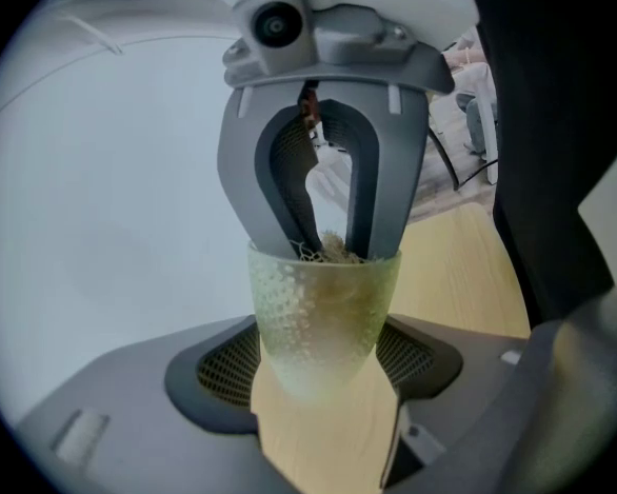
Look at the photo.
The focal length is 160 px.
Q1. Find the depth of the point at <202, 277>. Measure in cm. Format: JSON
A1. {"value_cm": 41.8}

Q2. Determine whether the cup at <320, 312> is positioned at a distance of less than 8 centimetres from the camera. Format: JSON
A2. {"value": true}

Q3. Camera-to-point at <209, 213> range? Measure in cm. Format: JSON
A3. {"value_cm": 47.2}

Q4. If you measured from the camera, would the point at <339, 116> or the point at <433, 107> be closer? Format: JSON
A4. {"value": "point at <339, 116>"}

